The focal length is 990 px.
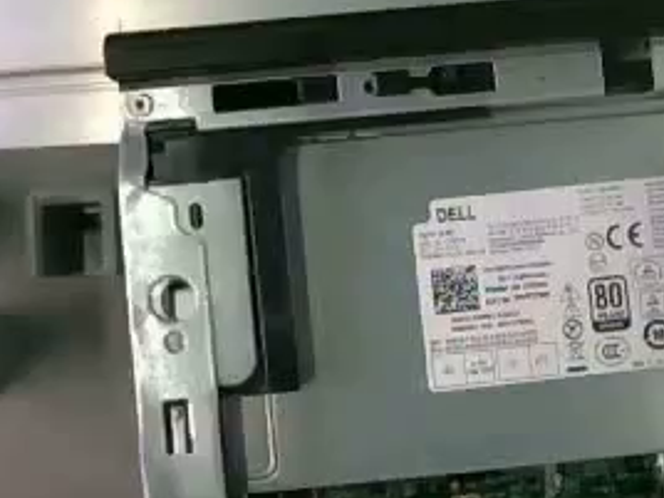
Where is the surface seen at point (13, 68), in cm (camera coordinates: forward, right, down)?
(38.2, -12.2, -7.0)

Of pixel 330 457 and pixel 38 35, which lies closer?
pixel 330 457

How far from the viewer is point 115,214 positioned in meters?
0.335

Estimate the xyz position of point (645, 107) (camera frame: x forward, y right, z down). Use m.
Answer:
(0.215, 0.070, -0.031)

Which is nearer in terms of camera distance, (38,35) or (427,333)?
(427,333)

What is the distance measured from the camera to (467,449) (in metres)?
0.218

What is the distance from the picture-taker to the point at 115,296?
1.227 feet

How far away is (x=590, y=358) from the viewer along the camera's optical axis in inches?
8.55

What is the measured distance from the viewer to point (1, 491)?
374 mm

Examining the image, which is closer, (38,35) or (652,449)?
(652,449)

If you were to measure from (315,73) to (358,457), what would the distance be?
0.084m

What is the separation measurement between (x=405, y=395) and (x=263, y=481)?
0.119 ft

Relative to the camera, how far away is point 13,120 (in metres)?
0.382

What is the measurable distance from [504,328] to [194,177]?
7.5cm

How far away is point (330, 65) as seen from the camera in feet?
0.684

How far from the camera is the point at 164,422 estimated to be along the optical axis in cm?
20.7

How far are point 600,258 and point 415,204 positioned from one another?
0.043 m

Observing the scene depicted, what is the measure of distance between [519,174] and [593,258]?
0.082 ft

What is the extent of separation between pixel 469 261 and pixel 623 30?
0.060 m

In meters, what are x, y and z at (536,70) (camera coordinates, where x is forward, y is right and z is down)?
(0.208, 0.044, -0.038)

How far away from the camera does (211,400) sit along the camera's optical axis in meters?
0.207
